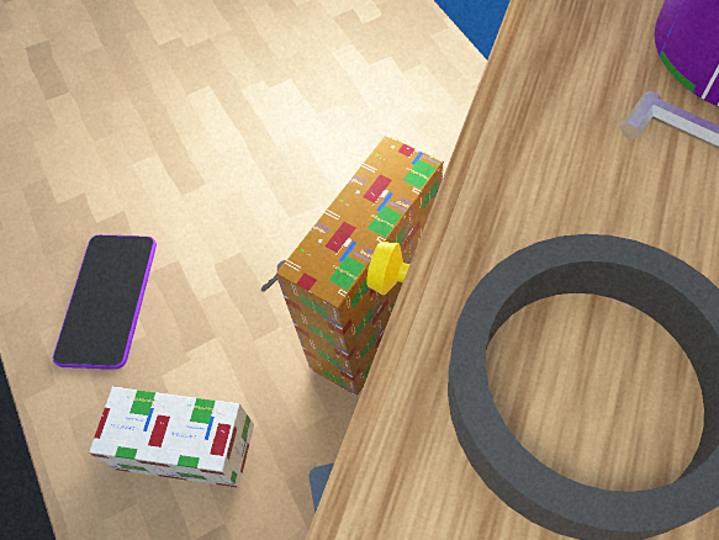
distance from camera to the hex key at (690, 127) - 27.6 centimeters.
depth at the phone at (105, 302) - 75.8 centimeters.
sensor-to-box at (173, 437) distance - 61.8 centimeters.
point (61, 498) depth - 66.6 centimeters.
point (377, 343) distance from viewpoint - 66.9 centimeters.
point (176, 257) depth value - 79.1 centimeters.
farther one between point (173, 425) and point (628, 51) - Point (173, 425).
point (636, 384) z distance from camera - 23.1 centimeters.
